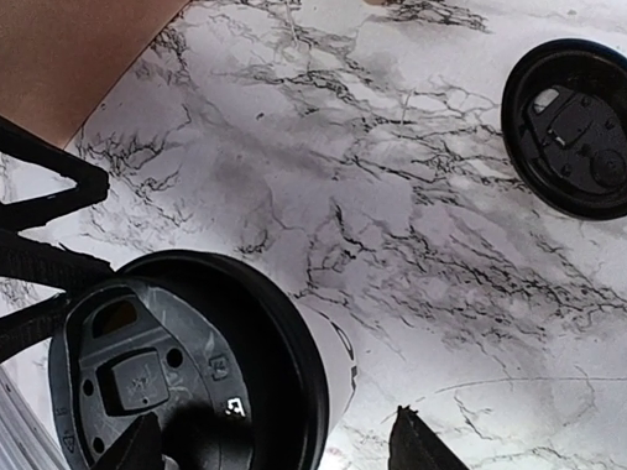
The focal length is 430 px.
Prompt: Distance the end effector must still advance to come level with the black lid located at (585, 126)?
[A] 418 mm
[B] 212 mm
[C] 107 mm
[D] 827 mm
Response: [C] 107 mm

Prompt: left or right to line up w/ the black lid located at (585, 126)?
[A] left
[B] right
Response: [B] right

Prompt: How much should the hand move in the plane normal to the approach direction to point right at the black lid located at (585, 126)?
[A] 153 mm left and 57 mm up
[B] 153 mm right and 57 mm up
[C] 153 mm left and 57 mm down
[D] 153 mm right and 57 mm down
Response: [B] 153 mm right and 57 mm up

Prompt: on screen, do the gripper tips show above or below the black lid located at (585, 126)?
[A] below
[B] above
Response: [A] below

